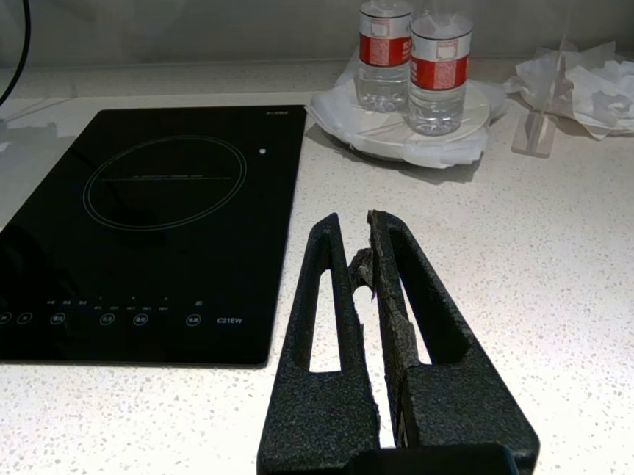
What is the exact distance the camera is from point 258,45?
698mm

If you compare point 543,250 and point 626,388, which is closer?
point 626,388

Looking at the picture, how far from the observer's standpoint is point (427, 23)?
0.48 meters

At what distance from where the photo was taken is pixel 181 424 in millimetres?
342

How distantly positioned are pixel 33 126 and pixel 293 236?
0.47 m

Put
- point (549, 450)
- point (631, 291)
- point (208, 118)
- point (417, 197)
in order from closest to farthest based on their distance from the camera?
point (549, 450) → point (631, 291) → point (417, 197) → point (208, 118)

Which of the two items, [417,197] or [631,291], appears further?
[417,197]

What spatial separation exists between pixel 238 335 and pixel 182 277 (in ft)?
0.30

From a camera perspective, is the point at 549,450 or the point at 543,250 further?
the point at 543,250

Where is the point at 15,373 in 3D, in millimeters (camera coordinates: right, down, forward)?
(-243, 110, 383)

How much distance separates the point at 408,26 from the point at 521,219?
0.26 metres

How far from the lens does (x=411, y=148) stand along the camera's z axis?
0.53 meters

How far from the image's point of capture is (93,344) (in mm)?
395

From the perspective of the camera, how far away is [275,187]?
1.773ft

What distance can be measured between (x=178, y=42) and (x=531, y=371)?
639 millimetres

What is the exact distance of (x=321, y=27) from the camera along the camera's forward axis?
672 mm

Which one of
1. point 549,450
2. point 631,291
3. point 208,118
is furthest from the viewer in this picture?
point 208,118

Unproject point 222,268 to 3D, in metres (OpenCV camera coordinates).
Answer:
(-0.089, 0.030, 0.450)

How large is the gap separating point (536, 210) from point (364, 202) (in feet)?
0.59

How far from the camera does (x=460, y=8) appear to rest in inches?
18.35

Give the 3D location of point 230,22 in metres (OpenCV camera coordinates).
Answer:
(-0.123, -0.307, 0.678)

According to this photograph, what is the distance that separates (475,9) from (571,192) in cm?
29.4

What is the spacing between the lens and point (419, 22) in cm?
49.1
